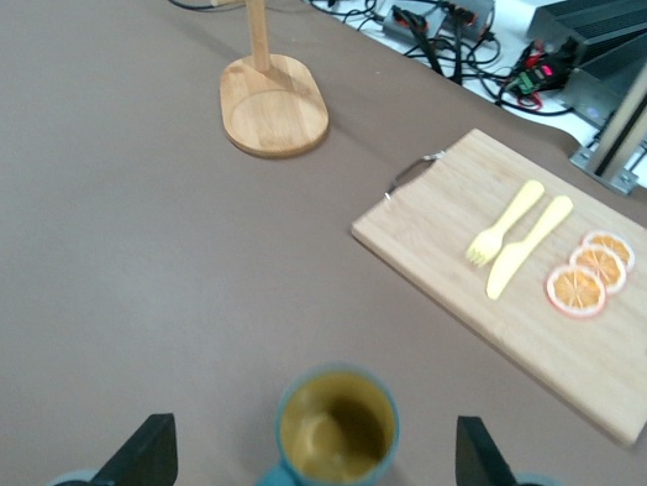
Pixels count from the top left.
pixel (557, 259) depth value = 495 millimetres.
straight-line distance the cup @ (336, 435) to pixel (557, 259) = 296 millimetres.
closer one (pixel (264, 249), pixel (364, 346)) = Pixel (364, 346).
